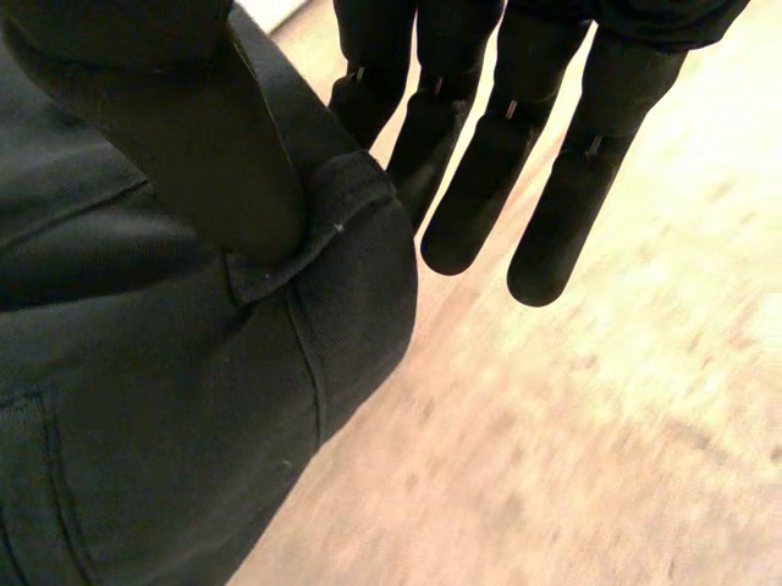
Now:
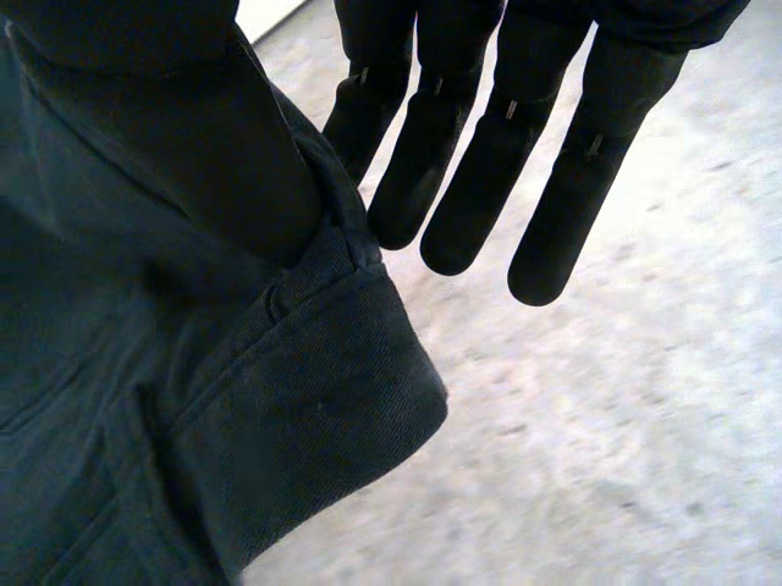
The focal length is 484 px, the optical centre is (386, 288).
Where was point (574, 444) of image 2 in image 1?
[648, 380]
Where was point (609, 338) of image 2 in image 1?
[693, 278]
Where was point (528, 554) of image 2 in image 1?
[592, 481]
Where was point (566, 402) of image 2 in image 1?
[642, 338]
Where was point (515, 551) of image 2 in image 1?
[579, 476]
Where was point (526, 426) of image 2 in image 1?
[597, 360]
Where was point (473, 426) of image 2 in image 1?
[542, 357]
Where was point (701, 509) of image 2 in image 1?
out of view
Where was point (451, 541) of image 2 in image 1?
[514, 462]
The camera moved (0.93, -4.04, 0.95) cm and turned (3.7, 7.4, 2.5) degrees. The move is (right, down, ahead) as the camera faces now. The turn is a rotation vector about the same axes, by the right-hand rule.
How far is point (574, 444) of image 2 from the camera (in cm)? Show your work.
Match in image 1: (648, 380)
Lens distortion: small
With the camera's turn undone = (648, 380) rotated by (-3.7, -7.4, -2.5) degrees = (579, 397)
Disparity in y = 397 - 444 = -47 px
Pixels from centre = 397 - 288 = 109 px
Depth = (focal length * move down - pixels from centre * move ahead) / disparity = (484 * (-4.04) - 109 * 0.95) / (-47) = (-1955.36 - 103.55) / (-47) = -2058.91 / (-47) = 43.8 cm
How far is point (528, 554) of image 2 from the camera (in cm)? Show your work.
Match in image 1: (592, 481)
Lens distortion: small
With the camera's turn undone = (592, 481) rotated by (-3.7, -7.4, -2.5) degrees = (535, 500)
Disparity in y = 500 - 554 = -54 px
Pixels from centre = 500 - 288 = 212 px
Depth = (focal length * move down - pixels from centre * move ahead) / disparity = (484 * (-4.04) - 212 * 0.95) / (-54) = (-1955.36 - 201.4) / (-54) = -2156.76 / (-54) = 39.9 cm
